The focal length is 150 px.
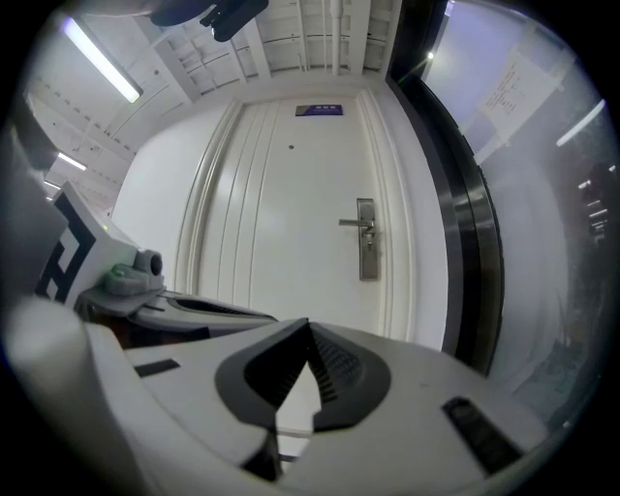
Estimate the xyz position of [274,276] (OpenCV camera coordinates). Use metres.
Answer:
(-0.136, 0.117, 0.544)

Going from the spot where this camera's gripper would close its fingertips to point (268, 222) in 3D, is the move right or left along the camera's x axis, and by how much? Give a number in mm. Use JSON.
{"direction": "left", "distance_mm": 162}

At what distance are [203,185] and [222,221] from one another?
0.242 metres

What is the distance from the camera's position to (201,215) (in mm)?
590

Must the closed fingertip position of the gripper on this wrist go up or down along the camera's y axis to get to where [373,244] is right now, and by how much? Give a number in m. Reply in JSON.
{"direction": "up", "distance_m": 0.058}

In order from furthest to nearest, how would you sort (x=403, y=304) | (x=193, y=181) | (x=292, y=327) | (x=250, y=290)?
(x=193, y=181) → (x=250, y=290) → (x=403, y=304) → (x=292, y=327)

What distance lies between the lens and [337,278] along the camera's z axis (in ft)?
1.725

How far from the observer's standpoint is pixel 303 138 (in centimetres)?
64.2

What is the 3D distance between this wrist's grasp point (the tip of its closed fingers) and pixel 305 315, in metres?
0.453

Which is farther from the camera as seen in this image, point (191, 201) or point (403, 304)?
point (191, 201)

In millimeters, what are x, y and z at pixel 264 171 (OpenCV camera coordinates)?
(-212, -346, 626)

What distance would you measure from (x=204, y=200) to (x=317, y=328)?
0.777m

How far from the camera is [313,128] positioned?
0.650 metres

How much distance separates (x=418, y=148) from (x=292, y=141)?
647mm

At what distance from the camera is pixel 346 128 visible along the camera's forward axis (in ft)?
2.084

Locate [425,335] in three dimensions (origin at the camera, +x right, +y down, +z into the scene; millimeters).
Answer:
(446, 347, 427)

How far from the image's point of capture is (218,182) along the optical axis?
2.115 feet

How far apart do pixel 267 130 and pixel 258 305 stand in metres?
0.891

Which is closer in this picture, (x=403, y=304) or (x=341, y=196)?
(x=403, y=304)

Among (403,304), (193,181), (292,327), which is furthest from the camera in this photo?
(193,181)

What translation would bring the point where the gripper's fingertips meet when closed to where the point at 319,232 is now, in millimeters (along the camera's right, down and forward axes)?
(41, -103, 452)

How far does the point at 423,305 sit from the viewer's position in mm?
448

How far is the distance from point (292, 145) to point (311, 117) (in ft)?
0.805

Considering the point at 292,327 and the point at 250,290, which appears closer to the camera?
the point at 292,327

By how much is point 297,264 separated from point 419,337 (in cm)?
55.4

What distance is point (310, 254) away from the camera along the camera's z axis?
21.56 inches

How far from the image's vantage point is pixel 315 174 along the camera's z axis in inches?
23.63
